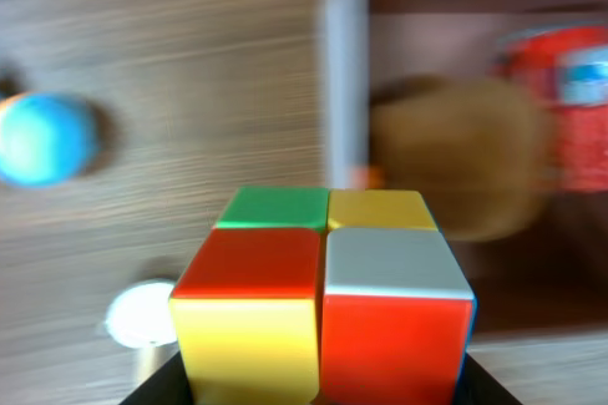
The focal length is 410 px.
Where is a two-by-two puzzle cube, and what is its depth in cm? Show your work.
Position in the image: (323, 298)
Opposite edges: (172, 312), (474, 312)
Span in pixels = 474 - 172 = 302 px
Actual span ≈ 4.9 cm
Distance from the camera = focal length × actual span / span in pixels = 410 × 4.9 / 302 = 6.7 cm
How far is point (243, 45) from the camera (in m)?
0.254
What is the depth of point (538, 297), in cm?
27.2
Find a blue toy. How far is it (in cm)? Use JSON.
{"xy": [21, 136], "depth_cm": 20.9}
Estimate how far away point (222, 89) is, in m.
0.258
